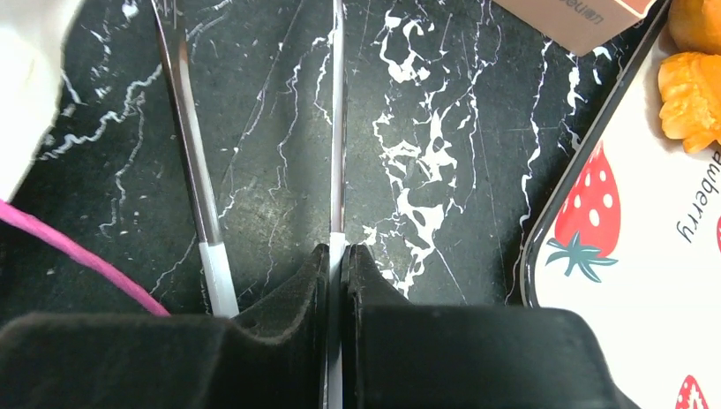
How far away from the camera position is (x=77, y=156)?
0.522ft

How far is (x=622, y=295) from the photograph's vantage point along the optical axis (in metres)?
0.227

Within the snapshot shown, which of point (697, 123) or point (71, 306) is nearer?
point (71, 306)

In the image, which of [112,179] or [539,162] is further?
[539,162]

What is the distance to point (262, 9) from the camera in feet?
0.636

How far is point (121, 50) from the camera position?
0.171m

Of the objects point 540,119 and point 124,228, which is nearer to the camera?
point 124,228

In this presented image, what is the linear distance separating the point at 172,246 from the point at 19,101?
80 mm

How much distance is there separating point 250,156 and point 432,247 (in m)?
0.102

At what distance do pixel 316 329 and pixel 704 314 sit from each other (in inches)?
11.03

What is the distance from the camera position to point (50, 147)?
0.515 ft

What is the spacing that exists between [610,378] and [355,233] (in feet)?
0.526

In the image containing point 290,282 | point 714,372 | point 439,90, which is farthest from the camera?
point 714,372

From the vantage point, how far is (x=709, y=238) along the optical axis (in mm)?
256

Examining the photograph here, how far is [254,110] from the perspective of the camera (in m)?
0.184

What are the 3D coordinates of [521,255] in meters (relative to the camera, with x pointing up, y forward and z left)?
(-0.029, 0.215, -0.091)

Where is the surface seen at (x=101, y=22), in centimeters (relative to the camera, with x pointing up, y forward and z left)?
(8.2, 17.1, 11.6)

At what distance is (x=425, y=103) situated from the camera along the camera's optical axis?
21.3 cm

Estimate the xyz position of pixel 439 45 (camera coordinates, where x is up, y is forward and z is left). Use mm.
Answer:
(92, 222, -45)

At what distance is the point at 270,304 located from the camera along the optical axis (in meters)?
0.086

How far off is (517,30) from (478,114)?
6.8 cm

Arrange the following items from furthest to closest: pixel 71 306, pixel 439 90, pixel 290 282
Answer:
1. pixel 439 90
2. pixel 71 306
3. pixel 290 282

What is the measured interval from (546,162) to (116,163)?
228 millimetres
